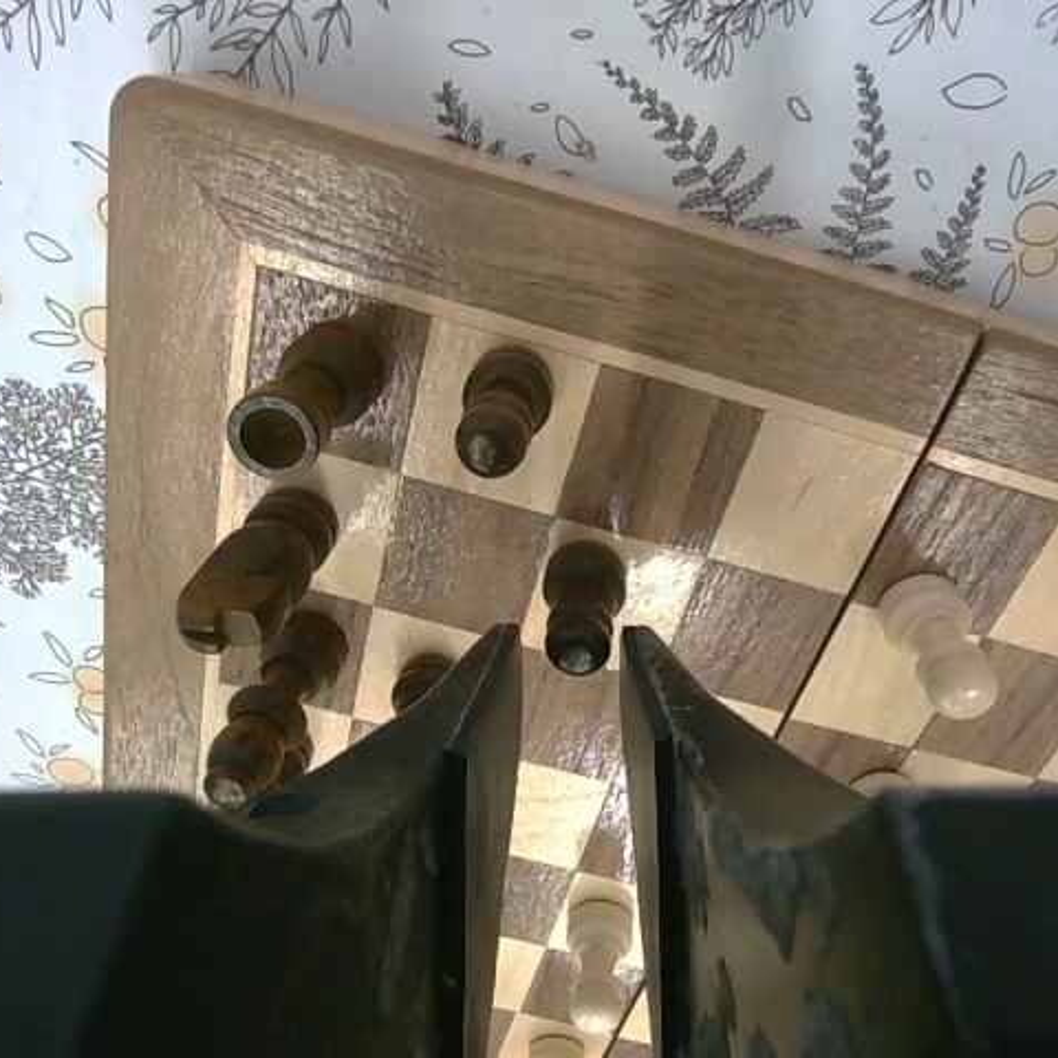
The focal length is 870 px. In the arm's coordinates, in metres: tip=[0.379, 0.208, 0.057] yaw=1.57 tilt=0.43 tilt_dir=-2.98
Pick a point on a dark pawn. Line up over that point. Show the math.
Dark pawn: at (583, 583)
Spot straight below the gripper: (565, 650)
Offset right in the image ≈ 0.002 m
Offset up in the image ≈ 0.008 m
Image right, in the arm's axes = (cos(yaw), sin(yaw)) = (cos(1.57), sin(1.57)) = (0.001, 1.000)
Image up, in the arm's axes = (-sin(yaw), cos(yaw)) = (-1.000, 0.001)
Move = offset right × image right + offset up × image up = 0.002 × (0.001, 1.000) + 0.008 × (-1.000, 0.001) = (-0.008, 0.002) m
Goal = tip + move = (0.379, 0.208) + (-0.008, 0.002) = (0.371, 0.210) m
Length of the move = √((-0.008)² + 0.002²) = 0.008 m
Already lined up (within 0.02 m)? 0.008 < 0.02, so yes
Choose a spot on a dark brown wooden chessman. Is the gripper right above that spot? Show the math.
Dark brown wooden chessman: at (261, 750)
Spot straight below the gripper: (565, 650)
Offset right in the image ≈ -0.052 m
Offset up in the image ≈ -0.014 m
Image right, in the arm's axes = (cos(yaw), sin(yaw)) = (cos(1.57), sin(1.57)) = (0.001, 1.000)
Image up, in the arm's axes = (-sin(yaw), cos(yaw)) = (-1.000, 0.001)
Move = offset right × image right + offset up × image up = -0.052 × (0.001, 1.000) + (-0.014) × (-1.000, 0.001) = (0.014, -0.052) m
Goal = tip + move = (0.379, 0.208) + (0.014, -0.052) = (0.393, 0.156) m
Length of the move = √(0.014² + (-0.052)²) = 0.054 m
Lined up (within 0.02 m)? 0.054 ≥ 0.02, so no
